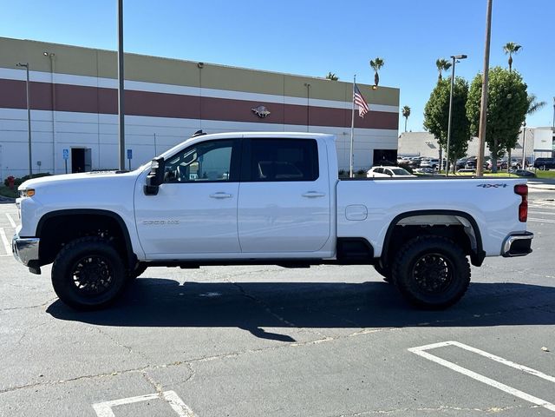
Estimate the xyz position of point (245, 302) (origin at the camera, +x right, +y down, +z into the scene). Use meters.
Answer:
(-0.40, 1.19, 6.32)

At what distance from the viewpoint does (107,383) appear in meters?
3.95

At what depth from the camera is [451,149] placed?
4881cm

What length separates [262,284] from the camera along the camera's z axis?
24.0ft

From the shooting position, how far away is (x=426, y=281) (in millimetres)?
6047

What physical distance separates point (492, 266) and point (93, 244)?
6.60m

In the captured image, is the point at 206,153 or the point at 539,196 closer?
the point at 206,153

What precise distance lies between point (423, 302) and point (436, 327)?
22.0 inches

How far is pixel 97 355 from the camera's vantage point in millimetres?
4531

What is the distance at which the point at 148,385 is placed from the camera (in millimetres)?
3924

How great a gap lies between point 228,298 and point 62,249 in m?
2.11

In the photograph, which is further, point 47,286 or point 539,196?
point 539,196

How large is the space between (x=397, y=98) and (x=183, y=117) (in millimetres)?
25344

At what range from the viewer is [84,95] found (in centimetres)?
3822

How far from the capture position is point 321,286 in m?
7.23

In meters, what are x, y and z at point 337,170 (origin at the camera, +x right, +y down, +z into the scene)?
(0.73, -0.46, 6.09)

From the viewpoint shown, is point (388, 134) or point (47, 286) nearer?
point (47, 286)

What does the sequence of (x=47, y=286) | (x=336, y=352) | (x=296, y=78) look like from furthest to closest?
(x=296, y=78) → (x=47, y=286) → (x=336, y=352)

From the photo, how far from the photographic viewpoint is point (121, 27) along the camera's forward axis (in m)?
14.8

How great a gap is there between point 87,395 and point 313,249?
118 inches

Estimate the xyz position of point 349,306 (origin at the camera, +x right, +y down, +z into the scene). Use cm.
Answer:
(89, 121, 620)

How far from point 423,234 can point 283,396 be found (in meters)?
3.28

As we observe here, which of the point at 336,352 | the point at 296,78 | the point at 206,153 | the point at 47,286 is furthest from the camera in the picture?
the point at 296,78
